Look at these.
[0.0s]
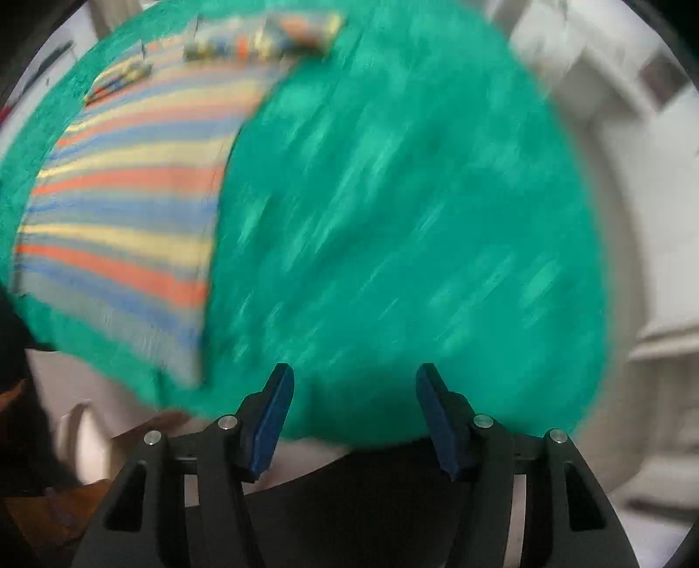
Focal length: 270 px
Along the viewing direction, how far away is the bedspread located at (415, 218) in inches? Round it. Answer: 7 in.
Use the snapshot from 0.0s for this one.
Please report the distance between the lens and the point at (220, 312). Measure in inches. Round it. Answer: 6 in.
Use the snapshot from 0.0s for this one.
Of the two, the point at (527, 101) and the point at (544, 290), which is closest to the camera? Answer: The point at (544, 290).
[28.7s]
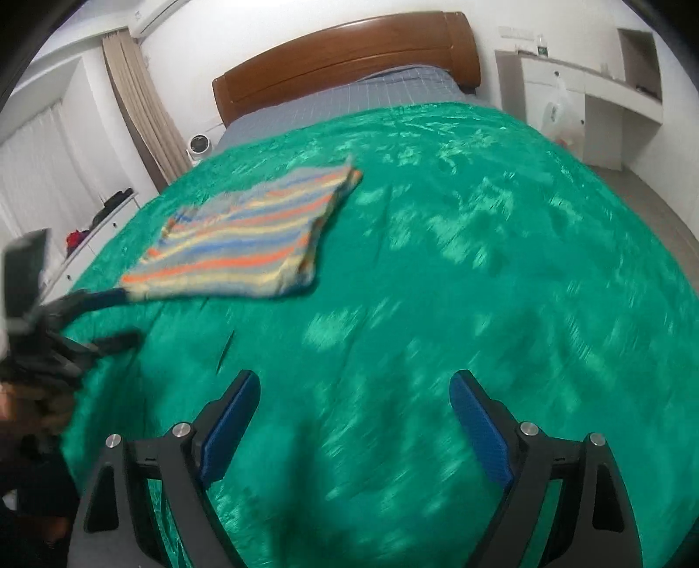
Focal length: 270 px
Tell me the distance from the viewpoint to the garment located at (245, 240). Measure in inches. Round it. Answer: 11 in.
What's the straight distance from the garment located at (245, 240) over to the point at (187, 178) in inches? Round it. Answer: 40 in.
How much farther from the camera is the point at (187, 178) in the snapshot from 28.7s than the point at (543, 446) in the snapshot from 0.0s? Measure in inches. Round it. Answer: 34 in.
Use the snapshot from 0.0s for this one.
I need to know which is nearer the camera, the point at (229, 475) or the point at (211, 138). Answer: The point at (229, 475).
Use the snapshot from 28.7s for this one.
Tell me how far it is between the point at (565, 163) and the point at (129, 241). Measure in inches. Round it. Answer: 40 in.
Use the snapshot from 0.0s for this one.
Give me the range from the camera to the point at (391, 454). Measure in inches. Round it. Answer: 6 in.
